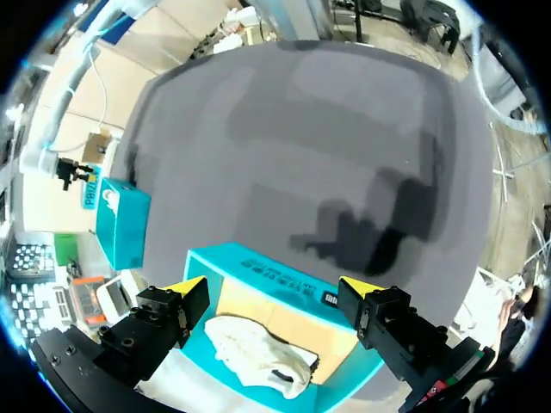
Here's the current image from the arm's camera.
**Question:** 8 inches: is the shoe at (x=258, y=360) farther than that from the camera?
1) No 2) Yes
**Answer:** 2)

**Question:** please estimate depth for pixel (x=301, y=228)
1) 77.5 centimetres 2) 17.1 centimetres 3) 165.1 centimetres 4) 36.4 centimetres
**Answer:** 4)

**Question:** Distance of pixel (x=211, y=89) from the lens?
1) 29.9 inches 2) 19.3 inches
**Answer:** 2)

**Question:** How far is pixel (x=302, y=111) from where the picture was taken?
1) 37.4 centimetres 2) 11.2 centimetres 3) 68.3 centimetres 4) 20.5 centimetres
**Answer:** 1)

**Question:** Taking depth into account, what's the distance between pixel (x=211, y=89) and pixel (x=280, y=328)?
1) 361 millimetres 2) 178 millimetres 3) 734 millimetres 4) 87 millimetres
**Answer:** 3)

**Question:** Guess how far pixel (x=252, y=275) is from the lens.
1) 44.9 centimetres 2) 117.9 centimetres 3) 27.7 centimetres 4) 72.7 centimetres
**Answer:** 3)

